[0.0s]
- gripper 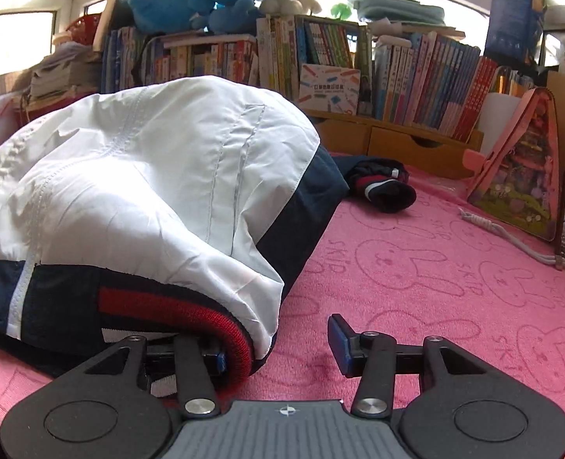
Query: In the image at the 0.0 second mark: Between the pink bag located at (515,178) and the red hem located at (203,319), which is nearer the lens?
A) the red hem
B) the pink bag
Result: A)
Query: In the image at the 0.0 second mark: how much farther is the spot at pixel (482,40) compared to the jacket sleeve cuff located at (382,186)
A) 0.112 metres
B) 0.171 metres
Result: A)
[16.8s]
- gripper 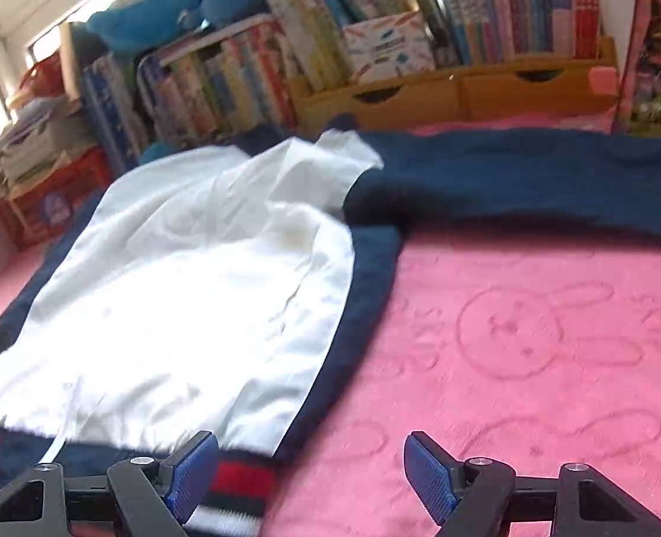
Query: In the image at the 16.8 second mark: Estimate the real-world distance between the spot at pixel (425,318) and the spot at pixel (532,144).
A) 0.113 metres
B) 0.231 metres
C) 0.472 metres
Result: B)
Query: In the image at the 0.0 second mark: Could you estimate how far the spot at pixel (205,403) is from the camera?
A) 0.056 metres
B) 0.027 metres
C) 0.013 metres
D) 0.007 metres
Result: A)
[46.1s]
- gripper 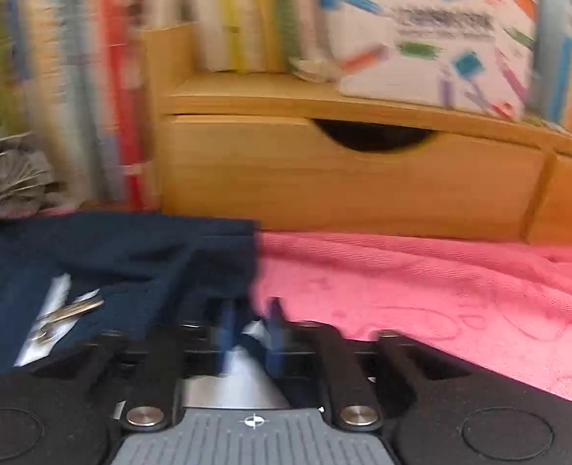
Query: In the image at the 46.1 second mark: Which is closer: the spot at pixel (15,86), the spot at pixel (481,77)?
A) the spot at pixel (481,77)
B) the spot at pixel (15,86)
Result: A)
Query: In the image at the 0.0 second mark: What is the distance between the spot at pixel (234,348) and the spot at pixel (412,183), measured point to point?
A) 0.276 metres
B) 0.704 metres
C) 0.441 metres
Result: C)
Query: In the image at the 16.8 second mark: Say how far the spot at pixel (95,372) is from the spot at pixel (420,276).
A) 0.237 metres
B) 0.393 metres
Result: A)
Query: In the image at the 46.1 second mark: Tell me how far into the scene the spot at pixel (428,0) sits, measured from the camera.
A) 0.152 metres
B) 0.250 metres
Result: A)
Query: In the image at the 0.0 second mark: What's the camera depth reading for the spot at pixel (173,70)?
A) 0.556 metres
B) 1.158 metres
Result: A)
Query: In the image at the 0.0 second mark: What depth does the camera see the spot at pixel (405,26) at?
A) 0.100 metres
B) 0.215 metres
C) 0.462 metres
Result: C)
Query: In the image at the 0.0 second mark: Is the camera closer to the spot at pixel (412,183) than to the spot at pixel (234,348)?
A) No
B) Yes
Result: A)
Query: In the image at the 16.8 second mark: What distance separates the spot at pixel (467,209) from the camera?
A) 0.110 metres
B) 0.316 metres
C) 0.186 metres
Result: B)
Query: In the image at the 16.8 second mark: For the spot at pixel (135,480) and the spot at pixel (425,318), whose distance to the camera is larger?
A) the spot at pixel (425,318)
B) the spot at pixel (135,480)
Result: A)
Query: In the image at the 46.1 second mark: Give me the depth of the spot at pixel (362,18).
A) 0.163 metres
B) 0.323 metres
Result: A)
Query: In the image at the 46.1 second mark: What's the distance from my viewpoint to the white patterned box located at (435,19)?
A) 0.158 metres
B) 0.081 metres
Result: A)
